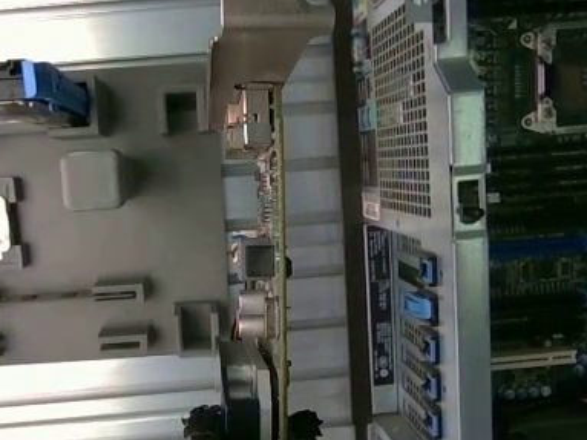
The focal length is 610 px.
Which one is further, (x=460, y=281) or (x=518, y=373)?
(x=518, y=373)

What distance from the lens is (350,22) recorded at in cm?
42.0

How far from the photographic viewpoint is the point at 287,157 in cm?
45.1

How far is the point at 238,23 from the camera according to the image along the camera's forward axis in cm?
12.3

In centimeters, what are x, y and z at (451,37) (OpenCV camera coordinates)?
(7.2, -8.4, 29.5)

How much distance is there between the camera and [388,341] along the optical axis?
1.463 ft

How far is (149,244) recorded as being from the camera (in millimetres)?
427

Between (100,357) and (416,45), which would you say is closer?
(416,45)

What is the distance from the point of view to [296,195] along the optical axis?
0.445 meters

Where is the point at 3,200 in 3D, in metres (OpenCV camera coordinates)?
(-0.199, -0.014, 0.395)

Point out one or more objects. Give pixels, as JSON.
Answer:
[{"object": "gpu", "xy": [259, 262]}]

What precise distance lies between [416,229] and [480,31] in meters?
0.176

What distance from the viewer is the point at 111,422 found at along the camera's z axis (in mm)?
439

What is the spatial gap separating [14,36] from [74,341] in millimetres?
221

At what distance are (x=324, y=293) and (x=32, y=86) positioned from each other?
26.6 cm

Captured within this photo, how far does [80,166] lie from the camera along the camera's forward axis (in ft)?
0.924

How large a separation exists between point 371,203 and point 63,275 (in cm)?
22.3

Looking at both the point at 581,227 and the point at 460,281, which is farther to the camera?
the point at 581,227
